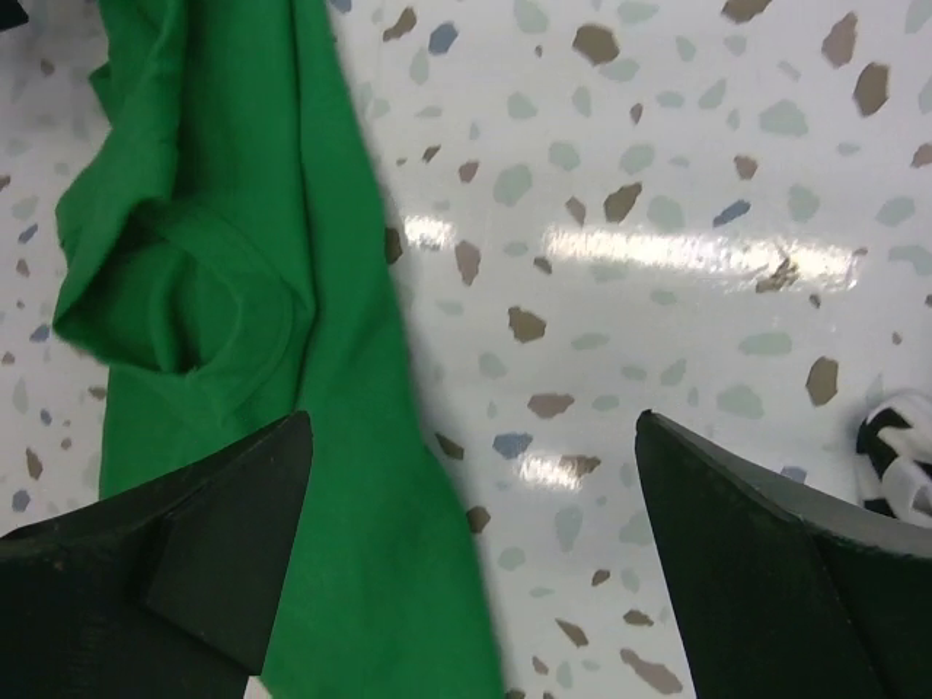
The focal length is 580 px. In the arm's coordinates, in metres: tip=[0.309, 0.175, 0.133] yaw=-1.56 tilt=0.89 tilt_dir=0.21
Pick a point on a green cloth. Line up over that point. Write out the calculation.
Green cloth: at (227, 284)
Where the gripper would land: (538, 393)
Gap right in the picture ≈ -0.145 m
Gap up in the picture ≈ 0.052 m
Picture right, in the arm's axes = (cos(yaw), sin(yaw)) = (cos(-1.56), sin(-1.56)) = (0.011, -1.000)
Picture up, in the arm's axes = (-sin(yaw), cos(yaw)) = (1.000, 0.011)
Move = gap right × picture right + gap up × picture up = -0.145 × (0.011, -1.000) + 0.052 × (1.000, 0.011) = (0.050, 0.146) m
Goal = tip + move = (0.309, 0.175) + (0.050, 0.146) = (0.359, 0.321) m
Length of the move = √(0.050² + 0.146²) = 0.154 m
Lined up already (within 0.02 m)? 0.154 ≥ 0.02, so no
